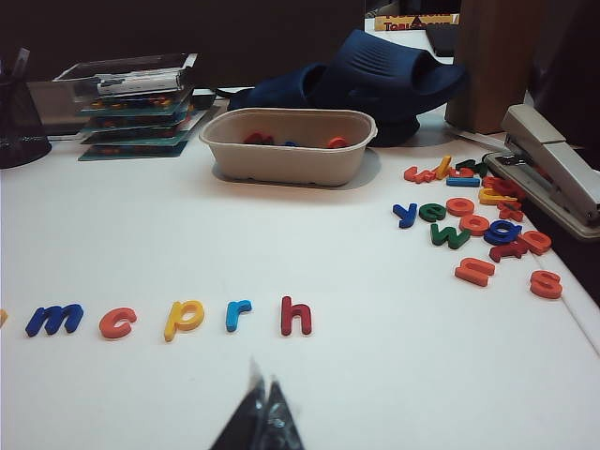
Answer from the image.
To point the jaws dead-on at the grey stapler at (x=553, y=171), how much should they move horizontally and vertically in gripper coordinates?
Right: 0.219 m and down: 0.074 m.
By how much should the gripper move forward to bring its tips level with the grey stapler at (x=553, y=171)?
0.285 m.
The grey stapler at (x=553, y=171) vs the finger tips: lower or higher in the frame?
Higher.
